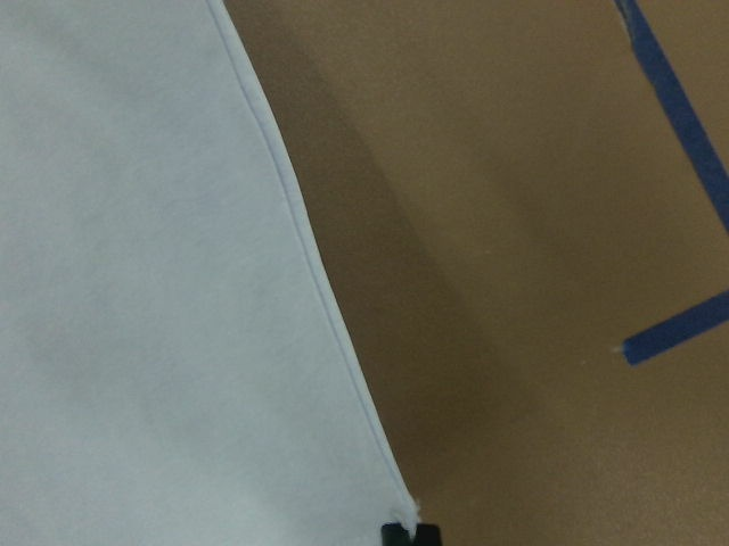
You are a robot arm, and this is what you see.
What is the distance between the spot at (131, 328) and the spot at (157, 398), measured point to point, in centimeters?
About 2.8 cm.
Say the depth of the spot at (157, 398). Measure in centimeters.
About 19.7 cm.
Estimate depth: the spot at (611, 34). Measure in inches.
About 7.8 in.
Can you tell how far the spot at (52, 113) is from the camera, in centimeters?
About 20.3 cm.
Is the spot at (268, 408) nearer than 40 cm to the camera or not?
Yes.
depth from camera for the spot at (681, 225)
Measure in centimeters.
About 19.4 cm.
